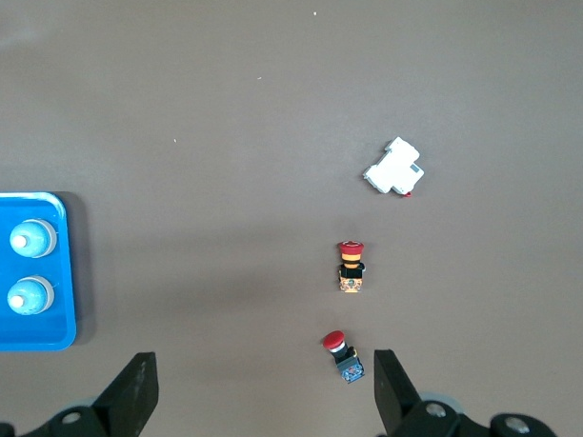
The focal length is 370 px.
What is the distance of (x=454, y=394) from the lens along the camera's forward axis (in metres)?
0.62

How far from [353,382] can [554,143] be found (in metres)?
0.50

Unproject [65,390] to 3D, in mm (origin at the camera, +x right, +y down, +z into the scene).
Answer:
(-401, 306, 642)

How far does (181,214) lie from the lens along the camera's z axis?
0.60m

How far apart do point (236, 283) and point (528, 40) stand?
0.59 meters

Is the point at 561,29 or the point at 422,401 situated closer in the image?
the point at 422,401

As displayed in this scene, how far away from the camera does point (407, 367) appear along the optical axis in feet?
2.02

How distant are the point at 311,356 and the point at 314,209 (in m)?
0.25

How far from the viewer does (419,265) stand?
0.60 m

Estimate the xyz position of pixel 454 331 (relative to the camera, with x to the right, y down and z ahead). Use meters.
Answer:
(0.271, 0.188, 0.606)

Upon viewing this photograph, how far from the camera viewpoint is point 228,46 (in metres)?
0.57

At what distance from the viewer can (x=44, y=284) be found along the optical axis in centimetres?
60.4

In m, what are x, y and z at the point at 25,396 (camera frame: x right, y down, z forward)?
(-0.475, 0.318, 0.646)

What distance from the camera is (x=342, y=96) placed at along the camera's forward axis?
1.892 ft

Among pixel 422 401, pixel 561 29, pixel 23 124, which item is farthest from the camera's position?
pixel 23 124

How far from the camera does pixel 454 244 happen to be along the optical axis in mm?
592

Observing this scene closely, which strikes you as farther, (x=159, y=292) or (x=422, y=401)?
(x=159, y=292)

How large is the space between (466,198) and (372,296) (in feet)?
0.71

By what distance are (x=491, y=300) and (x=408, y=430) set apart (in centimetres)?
59.0

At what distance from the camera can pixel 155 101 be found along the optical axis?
58.7 cm

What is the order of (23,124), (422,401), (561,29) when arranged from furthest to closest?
(23,124), (561,29), (422,401)

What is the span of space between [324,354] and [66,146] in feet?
1.80
